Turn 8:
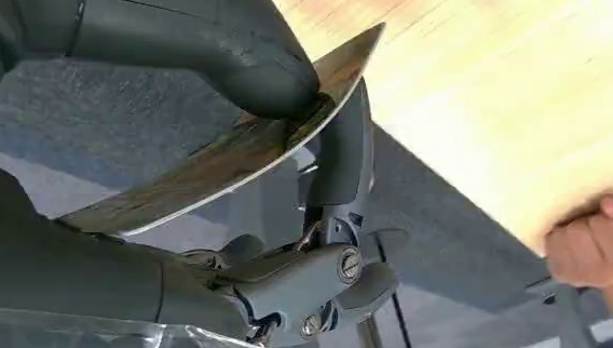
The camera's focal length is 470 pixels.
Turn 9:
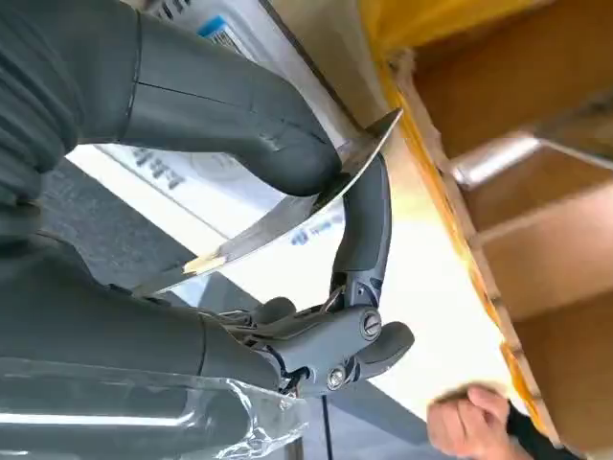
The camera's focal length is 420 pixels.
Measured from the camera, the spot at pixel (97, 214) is 1.23 metres away.
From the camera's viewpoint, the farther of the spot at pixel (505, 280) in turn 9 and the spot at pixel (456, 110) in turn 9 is the spot at pixel (505, 280) in turn 9.
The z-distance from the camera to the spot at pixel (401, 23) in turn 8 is 0.22 metres.
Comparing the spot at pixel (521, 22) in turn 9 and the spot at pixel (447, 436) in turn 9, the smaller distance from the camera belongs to the spot at pixel (521, 22) in turn 9.
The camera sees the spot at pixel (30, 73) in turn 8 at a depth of 1.09 metres.
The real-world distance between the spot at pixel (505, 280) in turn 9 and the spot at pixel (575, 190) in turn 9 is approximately 0.08 metres.
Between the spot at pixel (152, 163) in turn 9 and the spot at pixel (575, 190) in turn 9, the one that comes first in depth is the spot at pixel (575, 190) in turn 9.
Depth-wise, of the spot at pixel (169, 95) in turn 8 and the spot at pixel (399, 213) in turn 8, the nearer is the spot at pixel (169, 95) in turn 8.
